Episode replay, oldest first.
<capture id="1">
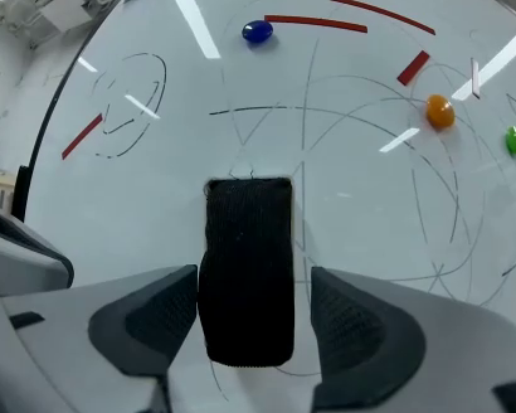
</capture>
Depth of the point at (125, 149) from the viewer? 149 millimeters
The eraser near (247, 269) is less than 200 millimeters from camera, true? Yes
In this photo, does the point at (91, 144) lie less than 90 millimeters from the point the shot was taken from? No
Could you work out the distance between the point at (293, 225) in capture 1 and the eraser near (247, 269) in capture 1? 51 millimeters
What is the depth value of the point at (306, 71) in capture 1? 131 millimeters
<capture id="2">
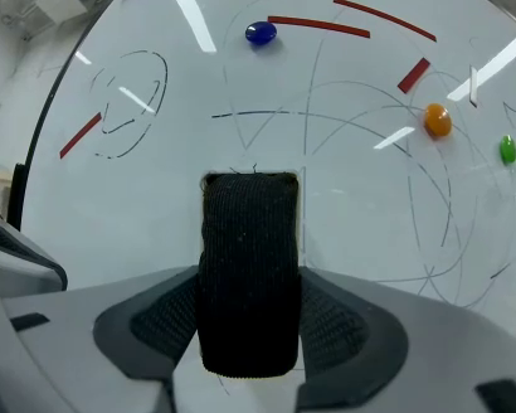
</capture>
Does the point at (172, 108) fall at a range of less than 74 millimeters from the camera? No
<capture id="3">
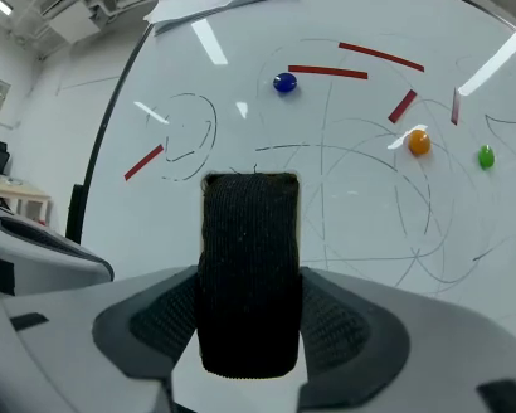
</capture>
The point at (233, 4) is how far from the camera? 226 millimeters
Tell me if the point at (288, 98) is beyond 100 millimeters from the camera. Yes
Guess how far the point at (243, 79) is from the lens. 221 millimeters
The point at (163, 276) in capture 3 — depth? 80 millimeters
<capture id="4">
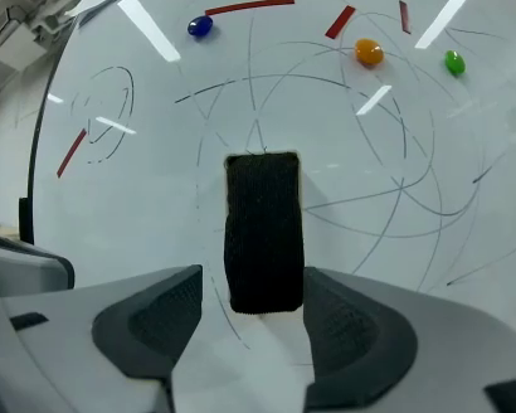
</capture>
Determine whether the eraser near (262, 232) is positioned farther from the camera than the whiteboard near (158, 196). No
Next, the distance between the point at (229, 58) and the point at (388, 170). 179 millimeters
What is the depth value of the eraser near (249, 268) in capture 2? 91 millimeters
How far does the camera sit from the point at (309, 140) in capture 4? 146 millimeters
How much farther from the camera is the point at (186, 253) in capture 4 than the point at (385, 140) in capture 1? 41 millimeters
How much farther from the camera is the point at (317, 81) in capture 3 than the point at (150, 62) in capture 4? 45 millimeters
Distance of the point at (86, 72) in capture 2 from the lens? 158 millimeters
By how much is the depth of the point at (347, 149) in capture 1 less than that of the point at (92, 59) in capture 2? 33 millimeters
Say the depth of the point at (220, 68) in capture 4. 150 millimeters
